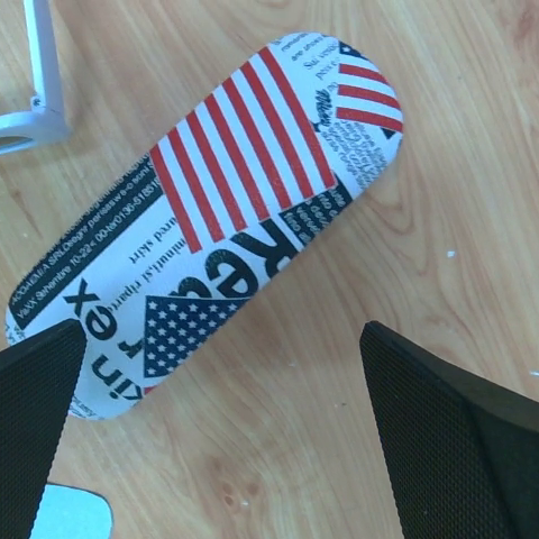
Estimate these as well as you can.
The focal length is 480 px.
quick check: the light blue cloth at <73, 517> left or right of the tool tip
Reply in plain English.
Should be left.
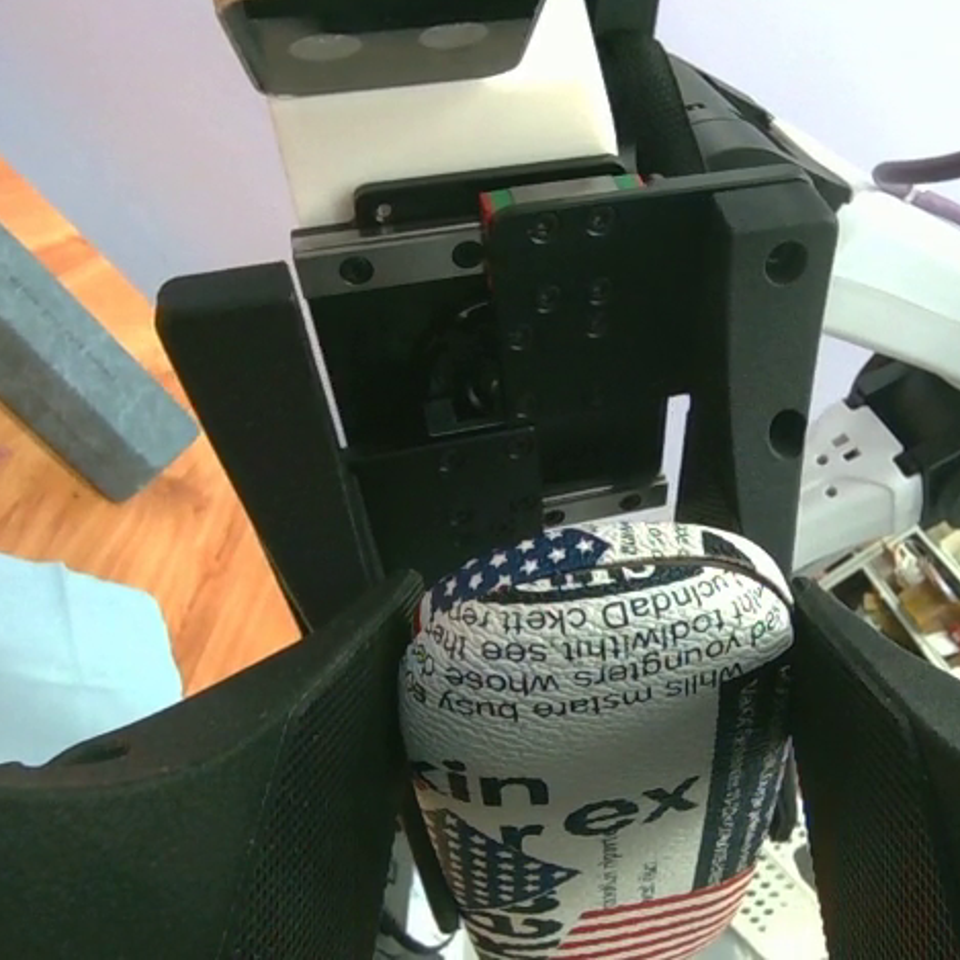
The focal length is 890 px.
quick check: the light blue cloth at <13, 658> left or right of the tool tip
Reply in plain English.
Should be left.
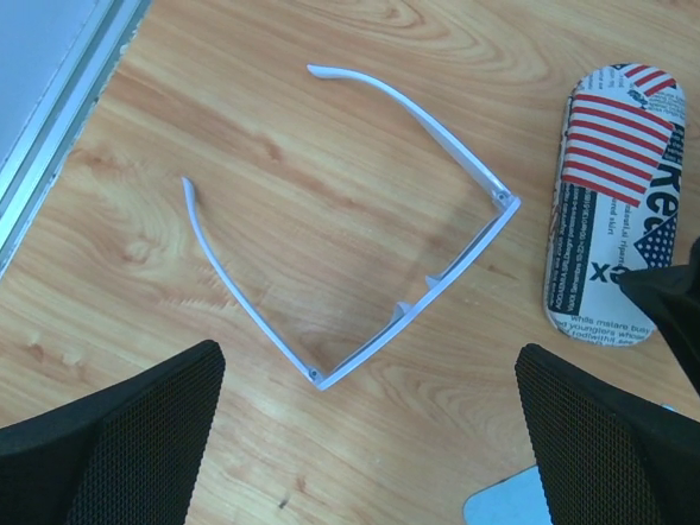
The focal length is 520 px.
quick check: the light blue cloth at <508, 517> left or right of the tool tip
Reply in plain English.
Should be right.
